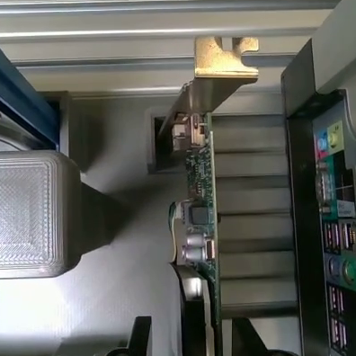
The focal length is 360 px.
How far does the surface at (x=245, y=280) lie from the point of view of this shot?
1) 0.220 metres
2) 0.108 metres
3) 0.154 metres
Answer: 1
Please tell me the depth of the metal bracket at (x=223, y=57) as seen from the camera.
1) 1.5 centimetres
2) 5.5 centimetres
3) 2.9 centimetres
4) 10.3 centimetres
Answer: 4
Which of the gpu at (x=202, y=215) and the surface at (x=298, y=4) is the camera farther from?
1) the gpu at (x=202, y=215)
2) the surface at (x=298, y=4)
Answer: 2
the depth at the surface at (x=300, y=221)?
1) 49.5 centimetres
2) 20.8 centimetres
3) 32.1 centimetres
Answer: 2
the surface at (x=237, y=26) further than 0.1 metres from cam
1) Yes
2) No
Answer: 1
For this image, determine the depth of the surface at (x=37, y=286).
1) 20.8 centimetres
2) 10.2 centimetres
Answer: 1
